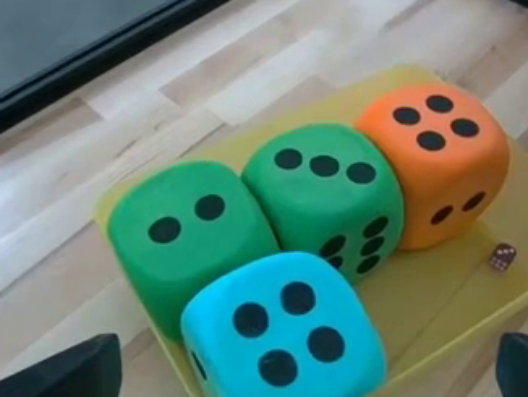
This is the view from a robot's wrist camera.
(1) In a mirror-image copy of this photo, is the teal die seen at (284, 347) to the left or right of the tiny dark red die seen at (504, 255)?
(1) left
(2) right
Solution: 2
(2) Reading this image like a line of English text, which would you reach first, the orange die seen at (431, 127) or the teal die seen at (284, 347)?
(1) the orange die
(2) the teal die
Solution: 2
(3) When the gripper slides sideways to push the orange die seen at (431, 127), which side of the gripper leads, right or left, from the camera's view?
(1) left
(2) right
Solution: 2
(4) Would someone who claims the yellow tray seen at (439, 298) lies left of the image centre be mistaken?
(1) yes
(2) no
Solution: 1
